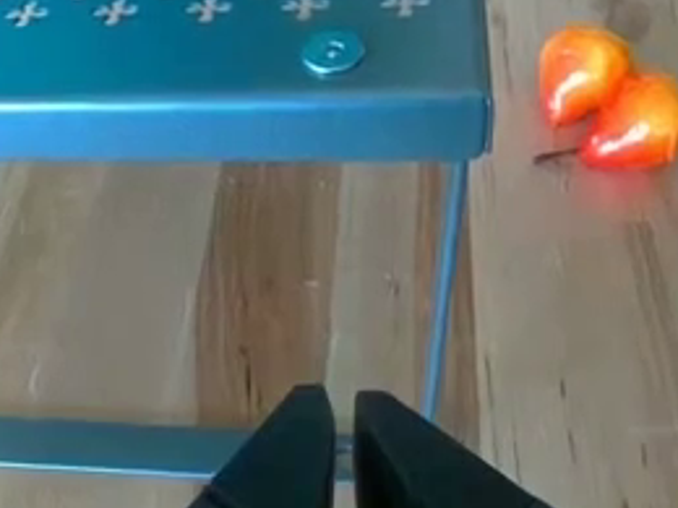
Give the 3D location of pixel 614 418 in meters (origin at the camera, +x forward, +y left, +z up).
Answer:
(0.240, -0.076, -0.046)

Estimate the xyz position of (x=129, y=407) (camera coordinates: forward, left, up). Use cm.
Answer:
(24.8, 6.3, -4.6)

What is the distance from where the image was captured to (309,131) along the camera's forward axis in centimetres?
12.7

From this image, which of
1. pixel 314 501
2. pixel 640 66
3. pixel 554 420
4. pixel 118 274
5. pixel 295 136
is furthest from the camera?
pixel 640 66

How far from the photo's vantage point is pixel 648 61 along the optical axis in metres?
0.335

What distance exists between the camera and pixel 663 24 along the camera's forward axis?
13.70 inches

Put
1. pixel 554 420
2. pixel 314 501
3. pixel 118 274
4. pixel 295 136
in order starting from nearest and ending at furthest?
1. pixel 314 501
2. pixel 295 136
3. pixel 554 420
4. pixel 118 274

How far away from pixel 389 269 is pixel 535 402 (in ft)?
0.208

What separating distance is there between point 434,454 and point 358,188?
220 millimetres

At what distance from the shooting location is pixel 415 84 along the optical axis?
0.409 feet

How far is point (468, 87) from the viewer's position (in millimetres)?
124

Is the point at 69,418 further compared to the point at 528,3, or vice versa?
the point at 528,3

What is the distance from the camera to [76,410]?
0.248 m

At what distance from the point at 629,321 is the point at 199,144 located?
0.174 m

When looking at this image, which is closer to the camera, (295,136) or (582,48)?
(295,136)

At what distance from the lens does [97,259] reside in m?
0.285

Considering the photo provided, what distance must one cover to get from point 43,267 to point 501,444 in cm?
16.2

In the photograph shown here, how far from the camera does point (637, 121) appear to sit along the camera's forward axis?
286 mm

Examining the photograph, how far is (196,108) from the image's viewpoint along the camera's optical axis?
12.6cm

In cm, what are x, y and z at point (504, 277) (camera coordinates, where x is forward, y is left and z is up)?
(27.2, -5.1, -0.8)

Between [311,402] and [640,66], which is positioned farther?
[640,66]

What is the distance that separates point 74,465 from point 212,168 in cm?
12.2
